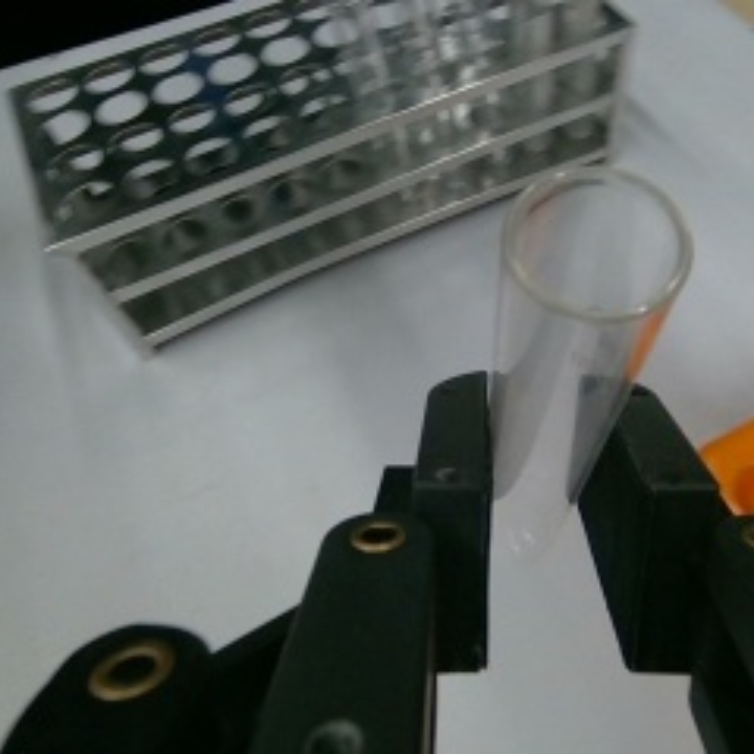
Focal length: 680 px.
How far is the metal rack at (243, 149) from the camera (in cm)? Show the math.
Actual size ~ 23.9 cm
Edges: (44, 230), (628, 35)
Apparent size = sqrt((628 - 44)**2 + (230 - 35)**2) = 616 px
Distance = focal length * actual size / apparent size = 680 * 23.9 / 616 = 26.4 cm
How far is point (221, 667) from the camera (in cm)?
6.2
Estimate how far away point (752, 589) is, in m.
0.062
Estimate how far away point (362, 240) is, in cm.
30.6
